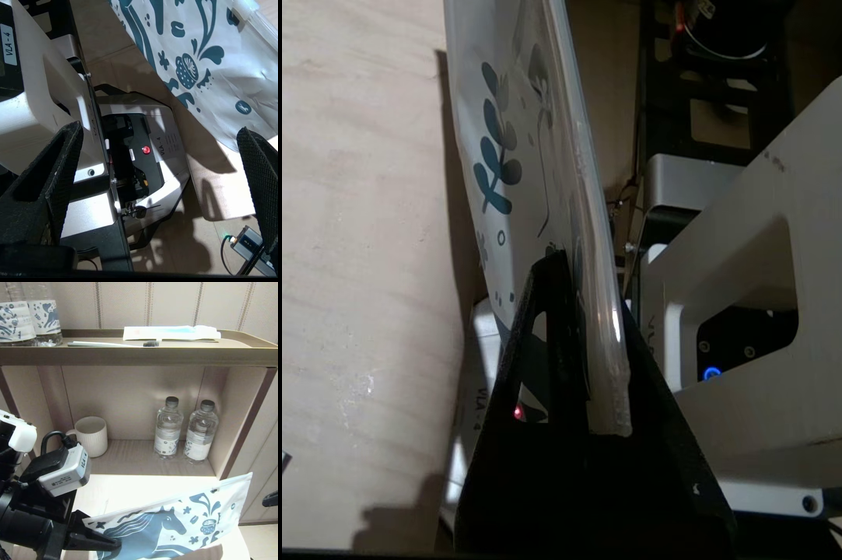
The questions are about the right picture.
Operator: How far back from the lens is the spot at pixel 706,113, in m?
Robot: About 0.486m
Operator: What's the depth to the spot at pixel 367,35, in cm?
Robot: About 30.2cm
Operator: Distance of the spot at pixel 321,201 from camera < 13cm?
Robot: No
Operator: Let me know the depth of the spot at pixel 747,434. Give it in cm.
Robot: About 23.8cm
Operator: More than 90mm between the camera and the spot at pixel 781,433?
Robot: Yes
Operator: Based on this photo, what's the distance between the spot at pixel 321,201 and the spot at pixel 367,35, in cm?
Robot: About 11.8cm
